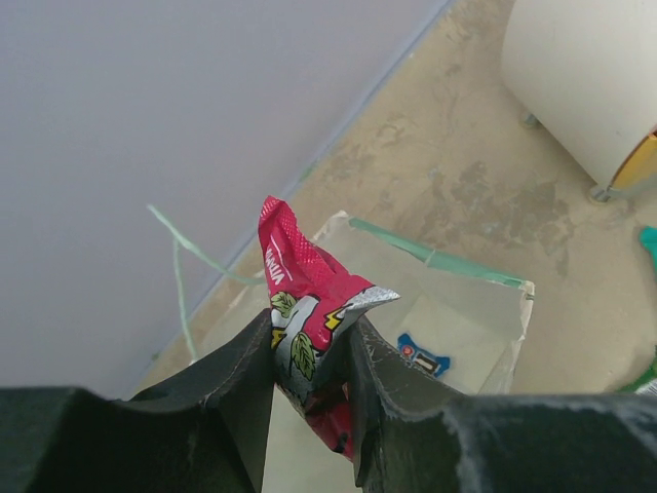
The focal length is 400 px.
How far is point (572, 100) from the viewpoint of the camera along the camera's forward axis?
34.0 centimetres

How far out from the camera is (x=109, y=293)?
453mm

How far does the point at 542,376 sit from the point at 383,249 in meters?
0.289

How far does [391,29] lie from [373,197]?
23.9cm

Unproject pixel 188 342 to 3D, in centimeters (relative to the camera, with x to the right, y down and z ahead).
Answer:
(-19.7, 12.5, 53.9)

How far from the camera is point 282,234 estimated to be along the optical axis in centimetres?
14.4

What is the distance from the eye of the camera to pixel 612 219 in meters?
0.442

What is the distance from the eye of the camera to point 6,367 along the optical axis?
40.7 centimetres

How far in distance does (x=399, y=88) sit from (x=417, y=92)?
0.027 metres

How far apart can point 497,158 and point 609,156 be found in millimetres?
175

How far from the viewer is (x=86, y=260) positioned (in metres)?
0.408

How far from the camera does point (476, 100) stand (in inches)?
20.95

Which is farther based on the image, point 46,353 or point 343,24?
point 343,24

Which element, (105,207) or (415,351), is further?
(415,351)

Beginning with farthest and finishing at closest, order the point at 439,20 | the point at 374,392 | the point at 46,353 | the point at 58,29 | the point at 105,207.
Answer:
the point at 439,20 → the point at 46,353 → the point at 105,207 → the point at 58,29 → the point at 374,392

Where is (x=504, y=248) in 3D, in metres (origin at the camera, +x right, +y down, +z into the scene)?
(0.200, -0.002, 0.465)

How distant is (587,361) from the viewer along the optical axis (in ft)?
1.341
